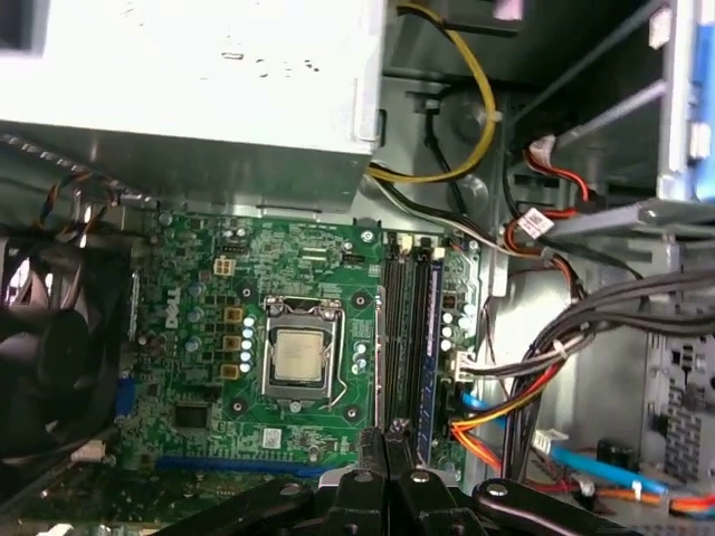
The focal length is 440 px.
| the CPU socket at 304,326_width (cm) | 5.0 |
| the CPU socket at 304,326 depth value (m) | 0.289 |
